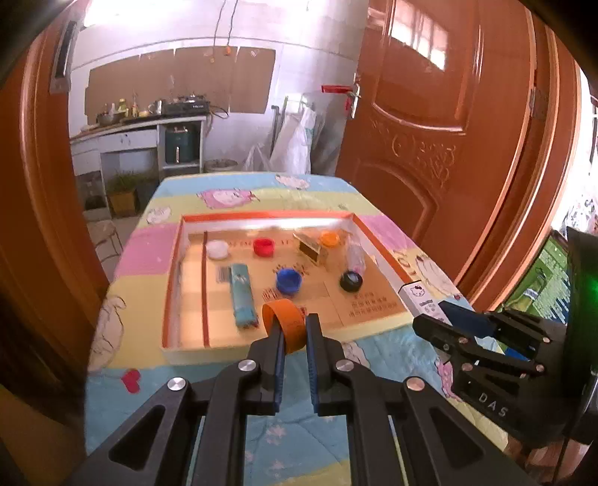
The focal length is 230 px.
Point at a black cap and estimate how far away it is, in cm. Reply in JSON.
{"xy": [351, 280], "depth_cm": 28.8}
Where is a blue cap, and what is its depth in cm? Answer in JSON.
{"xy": [289, 280], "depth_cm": 26.9}
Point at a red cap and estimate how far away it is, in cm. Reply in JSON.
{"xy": [264, 247], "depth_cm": 31.0}
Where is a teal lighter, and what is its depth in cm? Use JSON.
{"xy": [242, 294], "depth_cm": 24.2}
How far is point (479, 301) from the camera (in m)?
0.53
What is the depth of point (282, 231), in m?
0.37
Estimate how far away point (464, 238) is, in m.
0.53
